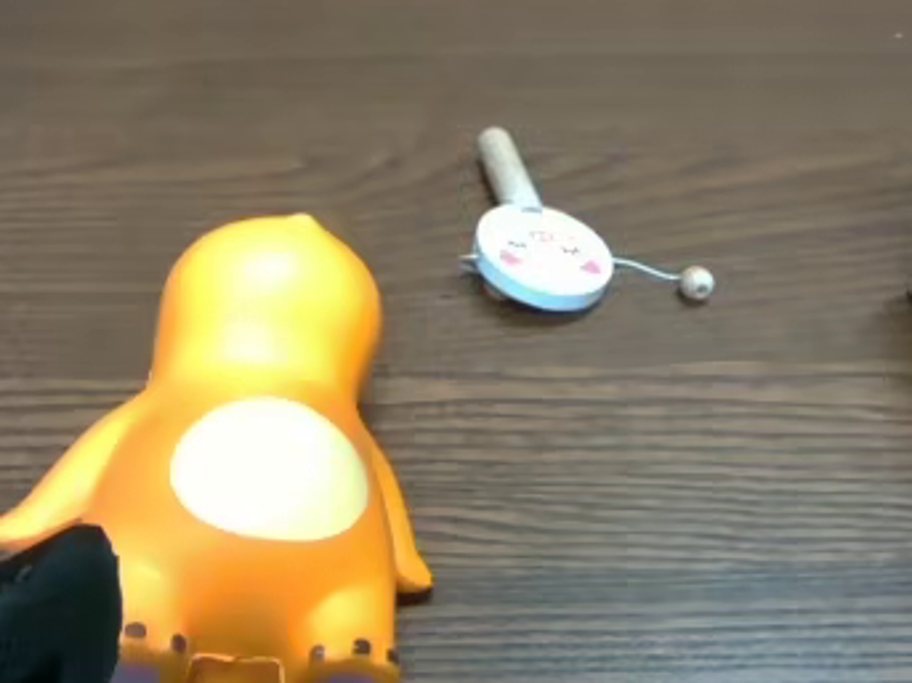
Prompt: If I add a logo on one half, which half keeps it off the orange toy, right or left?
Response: right

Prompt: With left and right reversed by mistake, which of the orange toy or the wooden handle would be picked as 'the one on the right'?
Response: the orange toy

